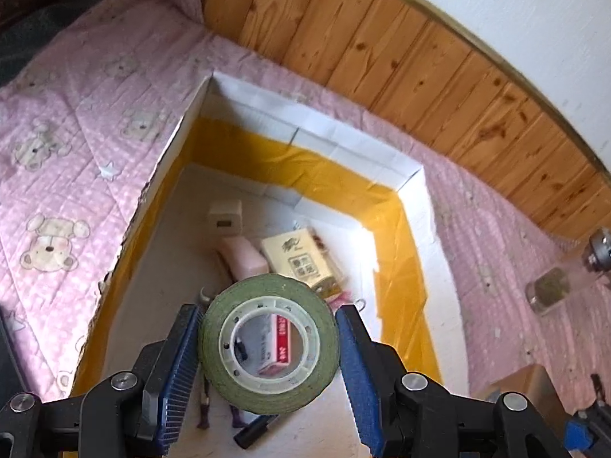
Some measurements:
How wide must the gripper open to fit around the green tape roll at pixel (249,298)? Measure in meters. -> 0.046
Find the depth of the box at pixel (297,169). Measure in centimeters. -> 34.7
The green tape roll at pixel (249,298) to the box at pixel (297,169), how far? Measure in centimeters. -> 24.4
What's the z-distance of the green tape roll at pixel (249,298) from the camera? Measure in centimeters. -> 11.8
